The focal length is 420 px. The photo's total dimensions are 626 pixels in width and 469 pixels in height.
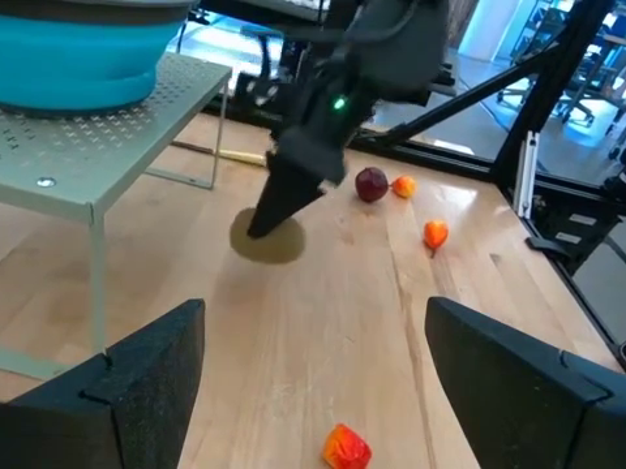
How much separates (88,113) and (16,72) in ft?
0.167

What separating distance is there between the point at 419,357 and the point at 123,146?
304 millimetres

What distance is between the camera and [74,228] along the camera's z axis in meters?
0.408

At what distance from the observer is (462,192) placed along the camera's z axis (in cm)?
73.7

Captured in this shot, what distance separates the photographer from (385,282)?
47.3cm

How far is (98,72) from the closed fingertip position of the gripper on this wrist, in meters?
0.226

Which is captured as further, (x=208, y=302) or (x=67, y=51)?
(x=208, y=302)

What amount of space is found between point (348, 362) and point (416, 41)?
9.92 inches

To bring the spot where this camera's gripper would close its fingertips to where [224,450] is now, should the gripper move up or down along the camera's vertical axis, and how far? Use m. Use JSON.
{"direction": "down", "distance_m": 0.123}

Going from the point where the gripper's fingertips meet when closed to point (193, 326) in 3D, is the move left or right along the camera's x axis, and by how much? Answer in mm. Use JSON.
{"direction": "left", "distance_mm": 26}

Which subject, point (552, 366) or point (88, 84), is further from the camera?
point (88, 84)

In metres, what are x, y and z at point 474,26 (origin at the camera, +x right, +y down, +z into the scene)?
(1.619, -2.106, 4.429)

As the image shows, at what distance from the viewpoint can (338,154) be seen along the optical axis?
31.0 cm

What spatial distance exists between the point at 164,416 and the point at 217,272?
344 millimetres

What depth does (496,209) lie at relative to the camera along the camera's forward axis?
71.4 centimetres

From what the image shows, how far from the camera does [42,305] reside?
1.060 ft

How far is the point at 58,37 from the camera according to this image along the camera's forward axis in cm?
21.6

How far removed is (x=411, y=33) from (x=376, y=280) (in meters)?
0.264

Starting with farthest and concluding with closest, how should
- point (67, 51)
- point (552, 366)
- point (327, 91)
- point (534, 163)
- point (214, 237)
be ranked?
point (534, 163) → point (214, 237) → point (327, 91) → point (67, 51) → point (552, 366)

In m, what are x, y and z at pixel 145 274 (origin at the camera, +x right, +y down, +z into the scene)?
(-0.158, 0.038, 0.384)

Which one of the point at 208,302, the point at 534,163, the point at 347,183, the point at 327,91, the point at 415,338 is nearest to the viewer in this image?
the point at 327,91

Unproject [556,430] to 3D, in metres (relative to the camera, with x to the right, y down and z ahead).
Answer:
(0.037, 0.030, 0.067)

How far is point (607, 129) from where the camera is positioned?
13.287 ft

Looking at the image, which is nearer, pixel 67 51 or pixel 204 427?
pixel 67 51

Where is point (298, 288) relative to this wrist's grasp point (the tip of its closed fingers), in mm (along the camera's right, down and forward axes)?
(-16, 34, 316)

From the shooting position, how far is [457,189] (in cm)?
74.1

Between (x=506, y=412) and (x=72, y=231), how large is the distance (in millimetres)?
428
